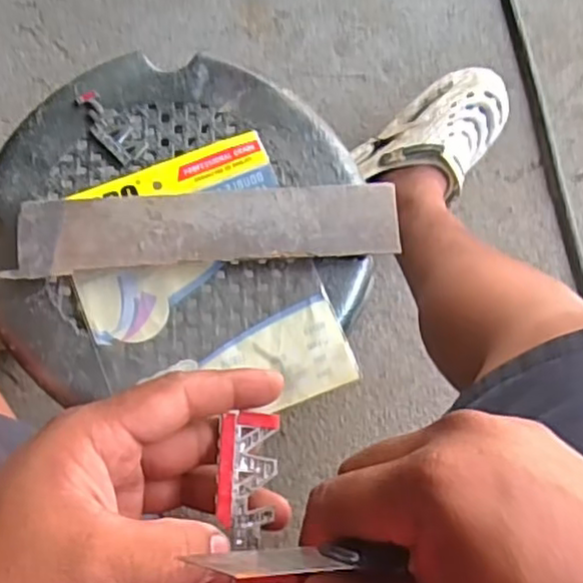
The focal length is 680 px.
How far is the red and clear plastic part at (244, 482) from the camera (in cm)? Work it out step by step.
Edges: (250, 412), (242, 550)
Real size ≈ 6.1 cm
Apparent size = √((250 − 242)² + (550 − 412)²) = 138 px
Depth = focal length × real size ÷ apparent size = 680 × 6.1 ÷ 138 = 30.1 cm
